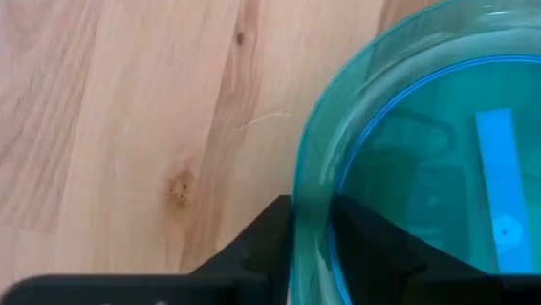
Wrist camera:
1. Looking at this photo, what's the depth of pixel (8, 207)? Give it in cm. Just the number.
12.0
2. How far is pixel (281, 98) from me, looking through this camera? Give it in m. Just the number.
0.110
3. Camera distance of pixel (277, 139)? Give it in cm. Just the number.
11.2
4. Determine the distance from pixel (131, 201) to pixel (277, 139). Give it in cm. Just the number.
6.0
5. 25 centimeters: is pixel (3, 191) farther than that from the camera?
No
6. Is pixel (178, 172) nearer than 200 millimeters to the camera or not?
Yes
